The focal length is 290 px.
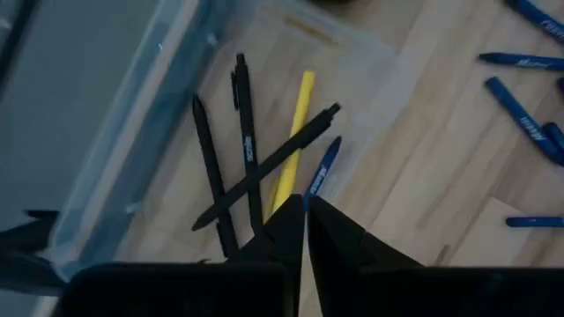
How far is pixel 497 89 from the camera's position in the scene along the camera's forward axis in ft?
0.699

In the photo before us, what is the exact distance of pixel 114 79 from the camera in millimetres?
223

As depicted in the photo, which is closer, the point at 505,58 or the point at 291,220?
the point at 291,220

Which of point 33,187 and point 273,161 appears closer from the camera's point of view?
point 273,161

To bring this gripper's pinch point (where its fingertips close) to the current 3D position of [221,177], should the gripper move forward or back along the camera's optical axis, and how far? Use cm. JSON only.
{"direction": "forward", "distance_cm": 10.6}

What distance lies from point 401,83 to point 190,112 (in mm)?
162

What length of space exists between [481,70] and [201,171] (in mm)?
227

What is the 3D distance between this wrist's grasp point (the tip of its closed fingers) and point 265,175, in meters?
0.106

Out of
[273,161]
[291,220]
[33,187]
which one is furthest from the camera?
[33,187]

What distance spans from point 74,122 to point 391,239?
27.2cm

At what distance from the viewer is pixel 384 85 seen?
0.219 m

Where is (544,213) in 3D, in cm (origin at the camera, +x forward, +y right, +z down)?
(22.2, 20.5, 4.1)

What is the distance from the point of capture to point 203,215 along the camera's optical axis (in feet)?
0.714

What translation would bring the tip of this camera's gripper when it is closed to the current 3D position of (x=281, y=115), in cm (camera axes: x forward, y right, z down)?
(10.9, -1.2, -5.4)

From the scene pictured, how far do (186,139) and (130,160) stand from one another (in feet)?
0.134

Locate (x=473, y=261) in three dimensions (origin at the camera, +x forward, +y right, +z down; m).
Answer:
(0.227, 0.152, 0.080)

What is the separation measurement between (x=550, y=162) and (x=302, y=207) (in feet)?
0.776

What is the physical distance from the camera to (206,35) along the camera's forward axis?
0.638ft

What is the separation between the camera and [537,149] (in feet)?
0.718

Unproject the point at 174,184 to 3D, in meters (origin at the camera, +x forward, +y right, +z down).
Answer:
(0.220, -0.084, 0.018)

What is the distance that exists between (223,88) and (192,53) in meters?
0.033

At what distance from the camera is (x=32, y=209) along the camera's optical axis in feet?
0.772

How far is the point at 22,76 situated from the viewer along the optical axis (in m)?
0.226

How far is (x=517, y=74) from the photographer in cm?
21.5

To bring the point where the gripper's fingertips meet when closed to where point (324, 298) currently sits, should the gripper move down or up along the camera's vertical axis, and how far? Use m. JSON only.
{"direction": "down", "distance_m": 0.022}

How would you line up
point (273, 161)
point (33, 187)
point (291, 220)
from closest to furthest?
1. point (291, 220)
2. point (273, 161)
3. point (33, 187)
